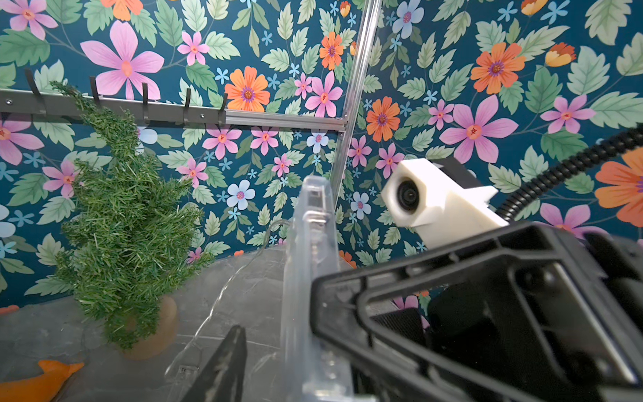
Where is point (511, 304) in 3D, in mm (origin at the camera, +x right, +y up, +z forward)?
(58, -30, 82)

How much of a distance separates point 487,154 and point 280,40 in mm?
530

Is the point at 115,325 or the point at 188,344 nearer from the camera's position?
the point at 115,325

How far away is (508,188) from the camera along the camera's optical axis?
21.19 inches

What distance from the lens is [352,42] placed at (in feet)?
2.317

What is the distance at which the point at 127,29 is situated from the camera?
1.369 ft

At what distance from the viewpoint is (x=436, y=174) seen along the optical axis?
6.28 inches

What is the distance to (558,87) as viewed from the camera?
464mm

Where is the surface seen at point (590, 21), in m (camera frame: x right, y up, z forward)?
(0.424, 0.267, 0.426)

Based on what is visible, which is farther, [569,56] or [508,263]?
[569,56]

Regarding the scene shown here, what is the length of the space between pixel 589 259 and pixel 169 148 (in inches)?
25.70

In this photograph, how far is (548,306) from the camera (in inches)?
3.06

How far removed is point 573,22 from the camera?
43.8cm

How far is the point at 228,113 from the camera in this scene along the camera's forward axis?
562 millimetres

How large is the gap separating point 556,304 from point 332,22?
74.0cm

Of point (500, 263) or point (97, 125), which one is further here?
point (97, 125)

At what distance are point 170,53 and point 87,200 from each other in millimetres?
319

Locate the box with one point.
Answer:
[309,261]
